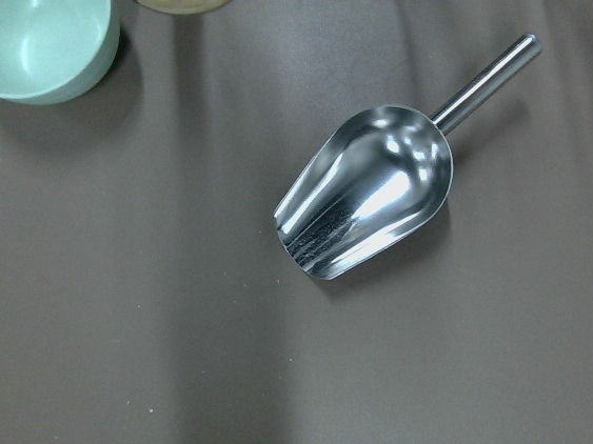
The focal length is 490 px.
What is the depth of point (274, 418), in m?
0.38
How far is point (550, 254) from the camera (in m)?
0.38
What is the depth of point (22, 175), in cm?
41.0
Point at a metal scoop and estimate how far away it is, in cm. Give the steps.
Pixel: (377, 179)
Endpoints: (374, 108), (450, 184)
Span in pixels = √((450 - 374)² + (184 - 108)²) = 107 px
Real span ≈ 7.9 cm
Depth = focal length × real span / span in pixels = 490 × 7.9 / 107 = 36.2 cm
